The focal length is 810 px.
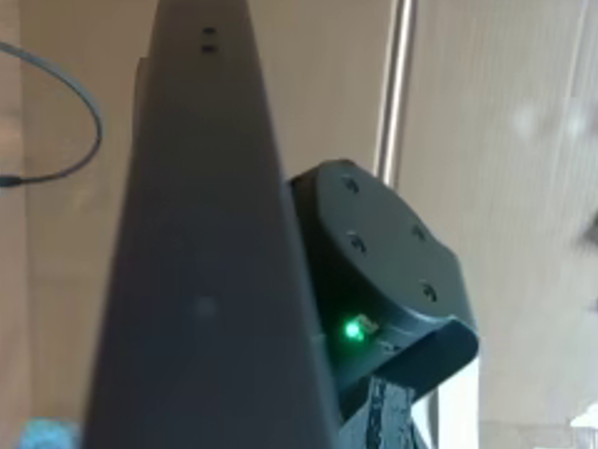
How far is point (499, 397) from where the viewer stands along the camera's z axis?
110.0 centimetres

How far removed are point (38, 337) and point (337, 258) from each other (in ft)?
2.909

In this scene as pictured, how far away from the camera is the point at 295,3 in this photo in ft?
3.044

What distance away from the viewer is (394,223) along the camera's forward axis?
0.253 meters

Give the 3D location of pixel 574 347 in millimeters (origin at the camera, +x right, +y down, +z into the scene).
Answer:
(333, 154, 1085)

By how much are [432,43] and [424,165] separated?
0.462 feet

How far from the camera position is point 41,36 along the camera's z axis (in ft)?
3.000

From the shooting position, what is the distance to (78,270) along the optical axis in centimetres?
100.0

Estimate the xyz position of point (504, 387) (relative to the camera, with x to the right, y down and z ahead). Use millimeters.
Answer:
(254, 208, 1096)

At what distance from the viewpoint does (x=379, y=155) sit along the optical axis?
38.93 inches

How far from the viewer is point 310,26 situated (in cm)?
93.6

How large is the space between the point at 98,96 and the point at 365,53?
312mm

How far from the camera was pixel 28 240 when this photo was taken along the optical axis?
0.978 m

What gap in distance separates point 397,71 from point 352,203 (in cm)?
74.6

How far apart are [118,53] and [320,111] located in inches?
9.63

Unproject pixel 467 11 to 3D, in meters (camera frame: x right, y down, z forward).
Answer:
(0.180, -0.236, 0.947)

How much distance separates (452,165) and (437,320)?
2.570 feet

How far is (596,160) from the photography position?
3.317 feet
